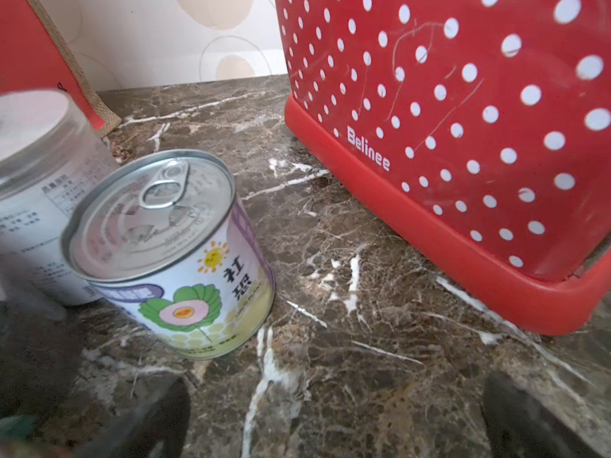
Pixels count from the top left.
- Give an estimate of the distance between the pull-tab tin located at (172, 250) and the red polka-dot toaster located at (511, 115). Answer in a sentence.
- The distance of the pull-tab tin located at (172, 250) from the red polka-dot toaster located at (511, 115) is about 0.139 m.
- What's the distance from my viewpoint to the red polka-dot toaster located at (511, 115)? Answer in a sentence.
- Along the camera's viewing axis, the red polka-dot toaster located at (511, 115) is 0.101 m out.
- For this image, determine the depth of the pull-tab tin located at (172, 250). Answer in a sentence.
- The distance between the camera and the pull-tab tin located at (172, 250) comes out to 0.128 m.
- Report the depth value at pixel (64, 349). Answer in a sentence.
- The camera sees pixel (64, 349) at a depth of 0.188 m.
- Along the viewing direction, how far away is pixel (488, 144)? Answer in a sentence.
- From the viewpoint of this photo, pixel (488, 144) is 0.114 m away.
